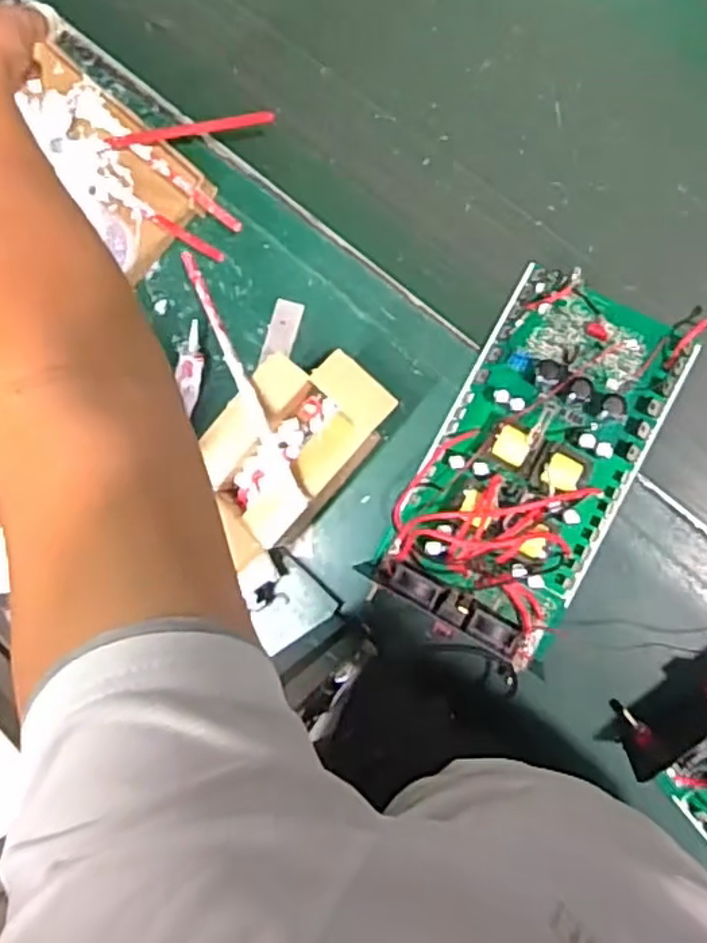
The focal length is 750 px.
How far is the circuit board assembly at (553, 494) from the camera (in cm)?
70.5
